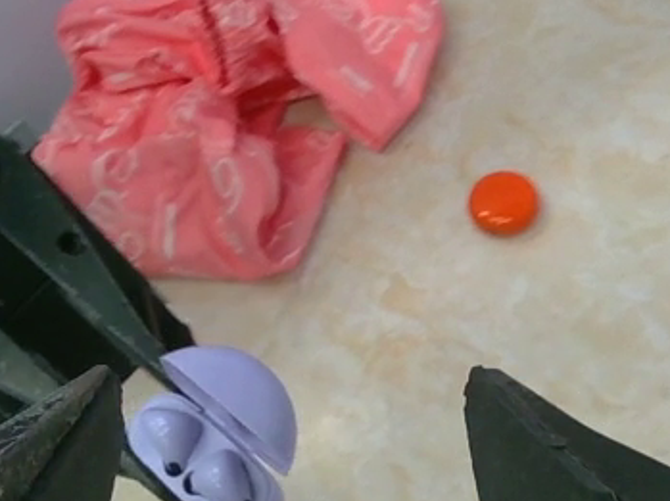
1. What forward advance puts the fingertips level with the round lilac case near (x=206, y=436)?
1.7 centimetres
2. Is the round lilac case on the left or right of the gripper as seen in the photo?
left
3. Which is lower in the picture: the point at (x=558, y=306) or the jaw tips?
the jaw tips
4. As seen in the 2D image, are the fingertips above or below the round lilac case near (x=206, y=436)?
above
